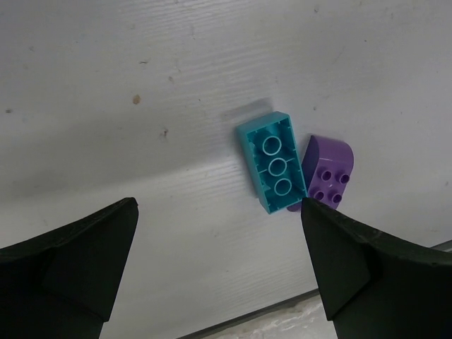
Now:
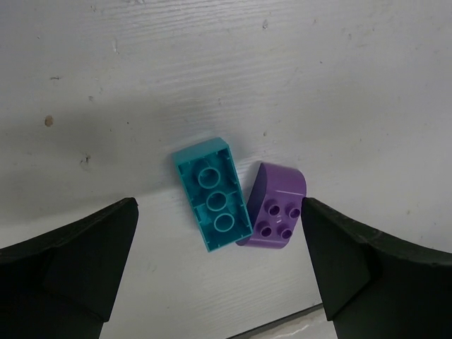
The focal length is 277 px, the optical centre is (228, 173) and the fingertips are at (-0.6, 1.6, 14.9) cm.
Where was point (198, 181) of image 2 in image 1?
[262, 149]
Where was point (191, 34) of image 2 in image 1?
[253, 20]
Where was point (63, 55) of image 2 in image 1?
[150, 42]
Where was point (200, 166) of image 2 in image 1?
[264, 134]
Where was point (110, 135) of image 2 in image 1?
[185, 111]
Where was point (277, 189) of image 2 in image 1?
[328, 158]
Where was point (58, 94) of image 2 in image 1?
[145, 77]
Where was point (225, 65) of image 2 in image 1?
[281, 46]
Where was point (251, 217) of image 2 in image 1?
[306, 182]
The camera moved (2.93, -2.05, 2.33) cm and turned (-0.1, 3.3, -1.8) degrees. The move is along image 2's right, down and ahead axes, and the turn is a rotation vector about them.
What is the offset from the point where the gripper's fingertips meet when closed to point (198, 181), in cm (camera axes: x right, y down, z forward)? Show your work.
In image 1: (262, 149)
Lens distortion: small
With the camera's turn undone = (262, 149) rotated by (0.1, -3.3, 1.8) degrees = (247, 149)
Parallax in x = 247 - 198 = 49 px
Pixels from centre = 247 - 228 = 19 px
Depth = (focal length * move right - pixels from centre * move ahead) / parallax = (277 * 2.93 - 19 * 2.33) / 49 = (811.61 - 44.27) / 49 = 767.34 / 49 = 15.7 cm
Right of the camera = (x - centre x) * depth / focal length = (198 - 228) * 15.7 / 277 = -1.7 cm
Down from the camera = (y - centre y) * depth / focal length = (181 - 173) * 15.7 / 277 = 0.5 cm
From the fingertips = (right, down, depth) - fingertips = (-1.7, 0.5, 15.7) - (-0.6, 1.6, 14.9) = (-1.1, -1.1, 0.8) cm
Is that point where the fingertips would close? maybe
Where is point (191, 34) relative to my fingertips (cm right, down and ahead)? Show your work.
In image 1: (253, 20)
Lens distortion: small
With the camera's turn undone = (253, 20) rotated by (0.1, -3.3, 1.8) degrees = (242, 21)
Parallax in x = 242 - 191 = 51 px
Pixels from centre = 242 - 228 = 14 px
Depth = (focal length * move right - pixels from centre * move ahead) / parallax = (277 * 2.93 - 14 * 2.33) / 51 = (811.61 - 32.62) / 51 = 778.99 / 51 = 15.3 cm
Right of the camera = (x - centre x) * depth / focal length = (191 - 228) * 15.3 / 277 = -2.0 cm
Down from the camera = (y - centre y) * depth / focal length = (34 - 173) * 15.3 / 277 = -7.7 cm
From the fingertips = (right, down, depth) - fingertips = (-2.0, -7.7, 15.3) - (-0.6, 1.6, 14.9) = (-1.4, -9.3, 0.4) cm
Is that point where the fingertips would close? no
